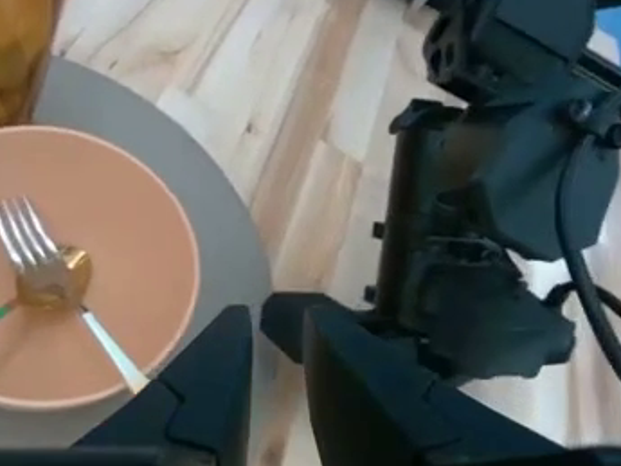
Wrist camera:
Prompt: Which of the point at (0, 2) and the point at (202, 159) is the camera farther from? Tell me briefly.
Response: The farther one is the point at (202, 159).

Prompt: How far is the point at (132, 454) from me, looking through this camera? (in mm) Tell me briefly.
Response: About 34 millimeters.

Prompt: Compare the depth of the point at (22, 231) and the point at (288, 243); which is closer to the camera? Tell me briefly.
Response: The point at (22, 231), by the look of it.

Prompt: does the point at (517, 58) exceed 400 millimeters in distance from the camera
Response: no

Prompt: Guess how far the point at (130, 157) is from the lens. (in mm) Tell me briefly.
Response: Looks like 307 millimeters.

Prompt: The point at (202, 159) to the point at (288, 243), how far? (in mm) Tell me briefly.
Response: Roughly 91 millimeters in a straight line.

